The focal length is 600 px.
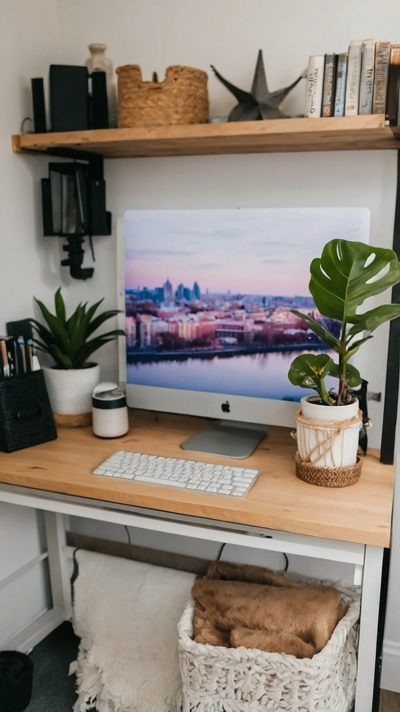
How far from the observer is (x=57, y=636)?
77.1 inches

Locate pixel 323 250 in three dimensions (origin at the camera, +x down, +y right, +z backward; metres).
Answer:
(-0.23, 0.26, -1.28)

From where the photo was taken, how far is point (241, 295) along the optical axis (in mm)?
1525

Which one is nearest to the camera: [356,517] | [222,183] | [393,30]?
[356,517]

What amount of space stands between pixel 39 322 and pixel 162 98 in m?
0.80

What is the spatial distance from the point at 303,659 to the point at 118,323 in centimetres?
106

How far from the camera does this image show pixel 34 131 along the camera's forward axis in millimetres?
1756

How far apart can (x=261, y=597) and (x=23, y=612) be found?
33.5 inches

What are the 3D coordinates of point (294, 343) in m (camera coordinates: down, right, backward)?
(-0.03, 0.24, -1.50)

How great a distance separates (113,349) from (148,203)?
48 cm

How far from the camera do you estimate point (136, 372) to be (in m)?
1.69

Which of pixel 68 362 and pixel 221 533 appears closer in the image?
pixel 221 533

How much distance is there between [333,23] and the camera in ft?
4.94

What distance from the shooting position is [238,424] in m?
1.69

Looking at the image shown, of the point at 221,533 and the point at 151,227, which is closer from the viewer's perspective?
the point at 221,533

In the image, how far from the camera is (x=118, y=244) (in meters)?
1.67

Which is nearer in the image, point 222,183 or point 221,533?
point 221,533

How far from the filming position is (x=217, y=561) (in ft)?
5.81

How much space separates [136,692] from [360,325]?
45.6 inches

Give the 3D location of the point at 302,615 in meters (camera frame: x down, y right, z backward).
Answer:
(0.62, 0.25, -1.44)

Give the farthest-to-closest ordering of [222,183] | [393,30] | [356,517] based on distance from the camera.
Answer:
[222,183], [393,30], [356,517]

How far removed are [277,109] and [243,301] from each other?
1.54 feet

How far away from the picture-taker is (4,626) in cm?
184
